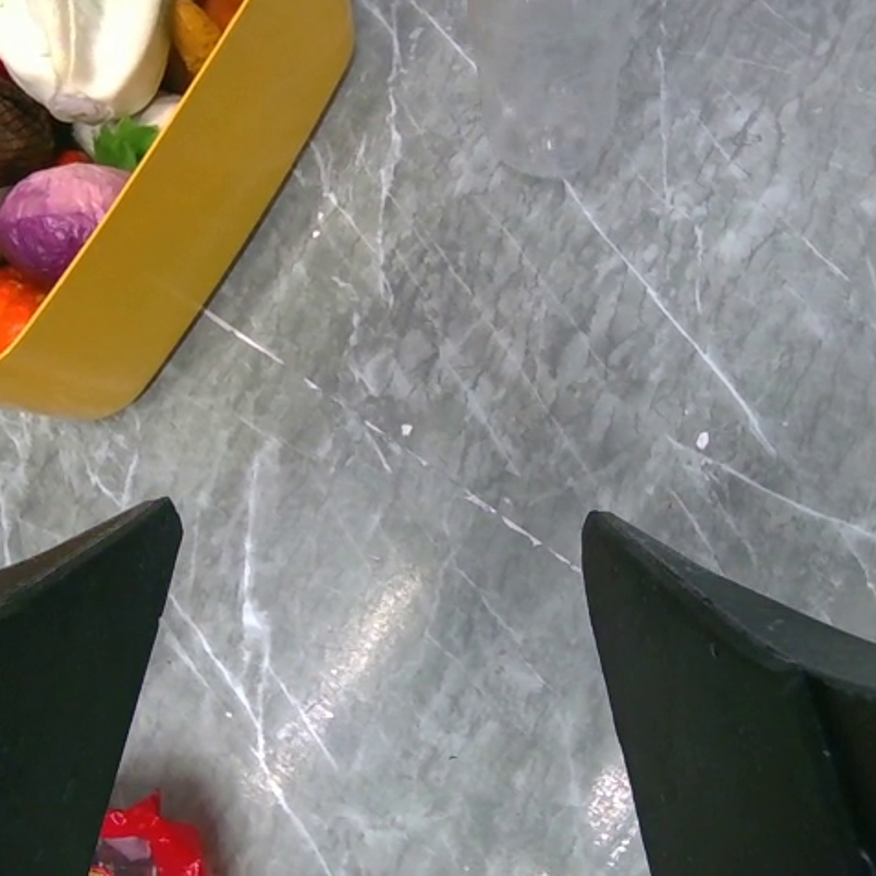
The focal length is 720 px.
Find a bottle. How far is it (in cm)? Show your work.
Position in the image: (549, 48)
Edge pixels: (481, 85), (617, 85)
Apparent size = 617 - 481 = 136 px
Actual size: about 7.3 cm
Depth = focal length * actual size / apparent size = 720 * 7.3 / 136 = 38.6 cm
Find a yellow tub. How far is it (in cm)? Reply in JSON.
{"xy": [144, 276], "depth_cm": 32.0}
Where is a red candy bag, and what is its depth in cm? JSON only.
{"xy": [140, 843], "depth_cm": 30.6}
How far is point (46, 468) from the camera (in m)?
0.39
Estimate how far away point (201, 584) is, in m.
0.36
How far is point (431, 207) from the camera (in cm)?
38.6
